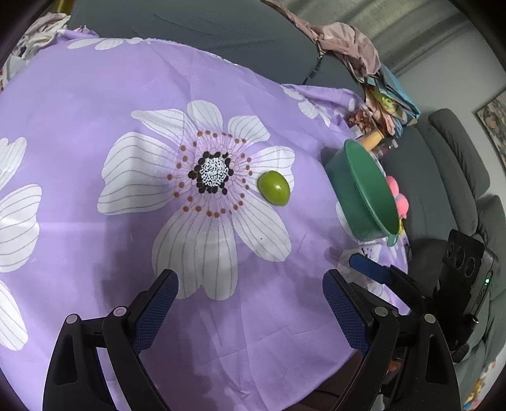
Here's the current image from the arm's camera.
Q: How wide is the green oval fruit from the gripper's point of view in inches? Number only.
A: 1.8
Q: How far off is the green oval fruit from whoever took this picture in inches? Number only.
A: 8.9
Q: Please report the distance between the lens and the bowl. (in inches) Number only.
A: 9.6
